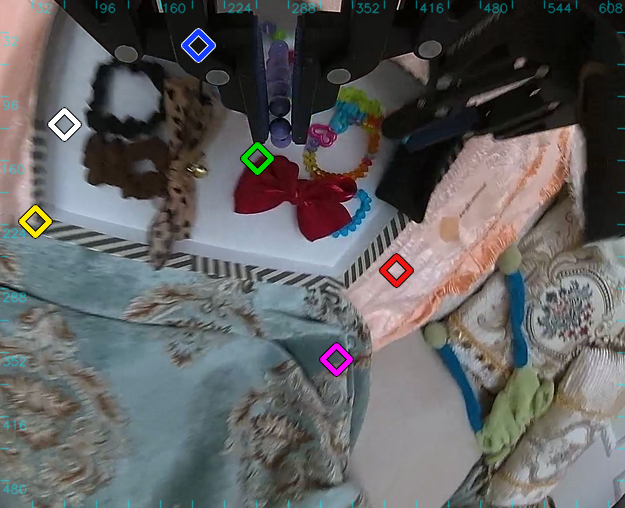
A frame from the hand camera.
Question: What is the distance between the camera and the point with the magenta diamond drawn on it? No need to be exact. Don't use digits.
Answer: forty-two centimetres

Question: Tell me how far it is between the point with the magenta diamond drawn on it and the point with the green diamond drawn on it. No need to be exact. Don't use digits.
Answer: thirty-one centimetres

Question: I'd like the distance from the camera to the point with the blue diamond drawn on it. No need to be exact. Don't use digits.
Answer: six centimetres

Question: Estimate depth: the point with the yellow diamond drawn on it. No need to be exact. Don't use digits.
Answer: sixteen centimetres

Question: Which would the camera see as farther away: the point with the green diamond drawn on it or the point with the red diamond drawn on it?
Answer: the point with the red diamond drawn on it

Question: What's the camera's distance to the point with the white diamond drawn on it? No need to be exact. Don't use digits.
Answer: fourteen centimetres

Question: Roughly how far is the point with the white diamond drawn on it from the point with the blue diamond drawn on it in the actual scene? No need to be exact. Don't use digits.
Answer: eighteen centimetres

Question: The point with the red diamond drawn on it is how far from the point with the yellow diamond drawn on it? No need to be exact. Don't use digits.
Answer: forty-three centimetres

